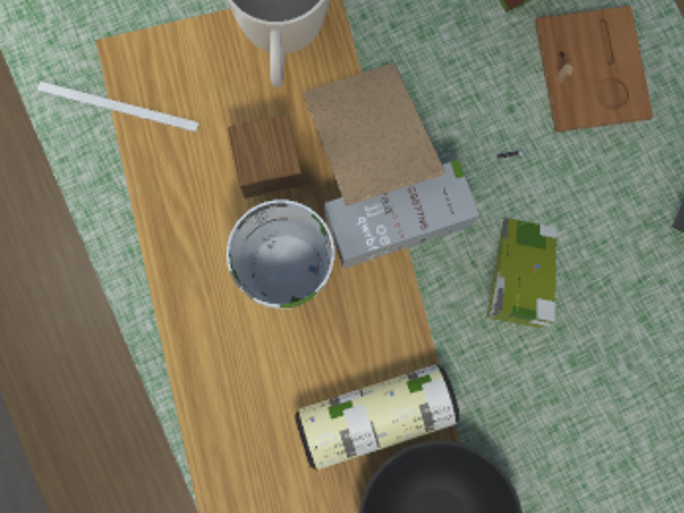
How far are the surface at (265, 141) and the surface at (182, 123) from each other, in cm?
10

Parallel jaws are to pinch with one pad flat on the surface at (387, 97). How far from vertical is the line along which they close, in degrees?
26

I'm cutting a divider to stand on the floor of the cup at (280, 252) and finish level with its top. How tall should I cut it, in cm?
10

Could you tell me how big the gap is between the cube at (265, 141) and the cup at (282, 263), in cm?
3

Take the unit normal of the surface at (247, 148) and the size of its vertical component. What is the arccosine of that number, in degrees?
0

